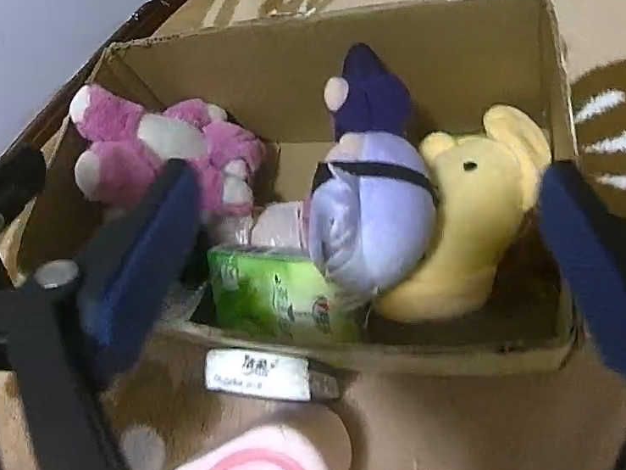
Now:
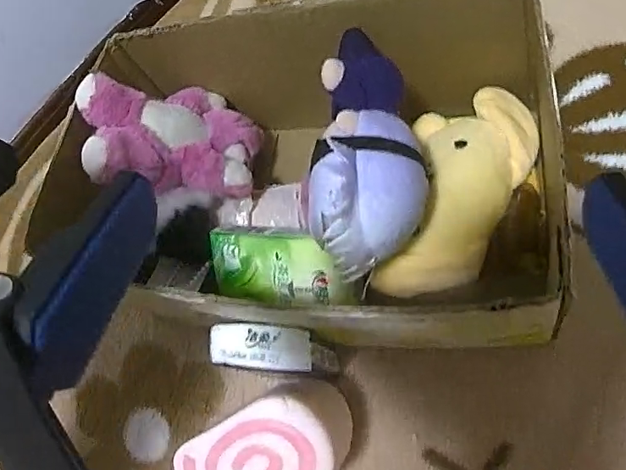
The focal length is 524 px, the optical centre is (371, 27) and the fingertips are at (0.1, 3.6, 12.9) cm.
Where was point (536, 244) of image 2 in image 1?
[547, 270]
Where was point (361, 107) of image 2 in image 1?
[366, 128]
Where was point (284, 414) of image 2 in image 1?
[280, 442]
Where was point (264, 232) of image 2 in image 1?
[264, 252]
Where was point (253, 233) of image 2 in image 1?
[252, 254]
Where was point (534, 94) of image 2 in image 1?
[546, 112]
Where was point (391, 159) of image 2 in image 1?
[396, 186]
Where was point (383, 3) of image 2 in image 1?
[391, 17]
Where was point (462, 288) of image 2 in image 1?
[469, 316]
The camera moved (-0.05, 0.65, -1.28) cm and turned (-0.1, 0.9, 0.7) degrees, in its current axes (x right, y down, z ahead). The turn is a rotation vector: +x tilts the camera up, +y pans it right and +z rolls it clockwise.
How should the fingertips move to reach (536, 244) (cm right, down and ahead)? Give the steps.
Same point in image 1: (547, 270)
Lens distortion: too large to triangulate
Depth by eye ≈ 22.2 cm
Right of the camera ≈ 7.8 cm
Down from the camera ≈ 10.2 cm
Offset = (right, down, depth) - fingertips = (7.8, 10.2, 22.2) - (0.1, 3.6, 12.9) = (7.7, 6.6, 9.3) cm
Between the fingers? no
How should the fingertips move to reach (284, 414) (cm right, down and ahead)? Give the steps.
Same point in image 1: (280, 442)
Lens distortion: too large to triangulate
Depth by eye ≈ 16.9 cm
Right of the camera ≈ -3.6 cm
Down from the camera ≈ 15.8 cm
Offset = (right, down, depth) - fingertips = (-3.6, 15.8, 16.9) - (0.1, 3.6, 12.9) = (-3.7, 12.2, 4.0) cm
Between the fingers? no
